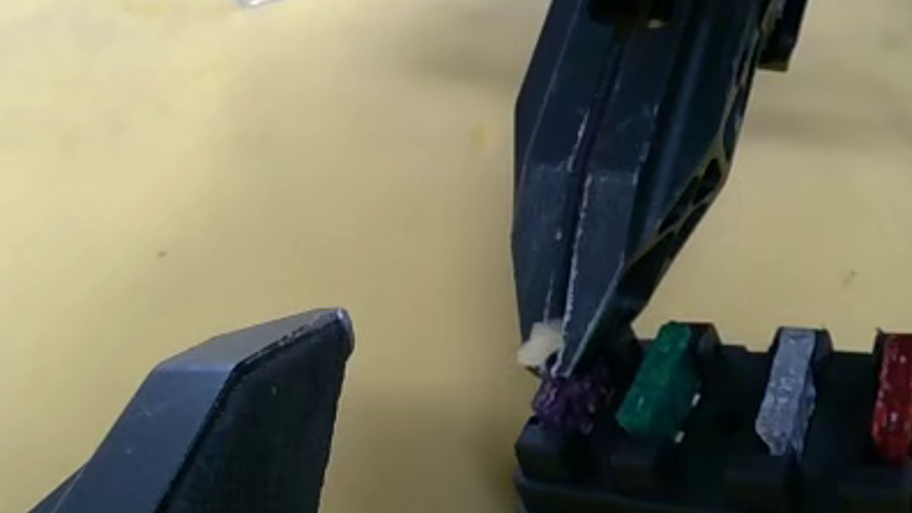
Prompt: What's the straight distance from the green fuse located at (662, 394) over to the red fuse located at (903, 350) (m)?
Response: In the real scene, the green fuse located at (662, 394) and the red fuse located at (903, 350) are separated by 0.033 m, point to point.

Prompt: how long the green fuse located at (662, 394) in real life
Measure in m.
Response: In the real world, the longest dimension of the green fuse located at (662, 394) is about 0.017 m.

